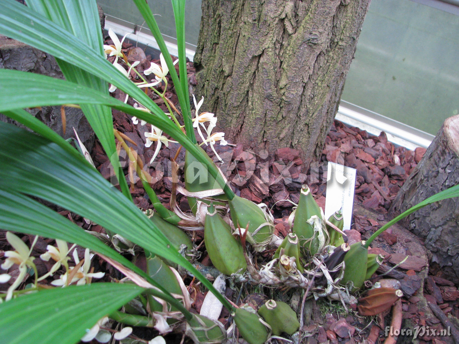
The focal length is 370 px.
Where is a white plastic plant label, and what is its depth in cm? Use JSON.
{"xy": [340, 191], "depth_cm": 49.4}
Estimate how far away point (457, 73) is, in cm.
68.0
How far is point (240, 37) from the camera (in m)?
0.49
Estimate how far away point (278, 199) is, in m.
0.53
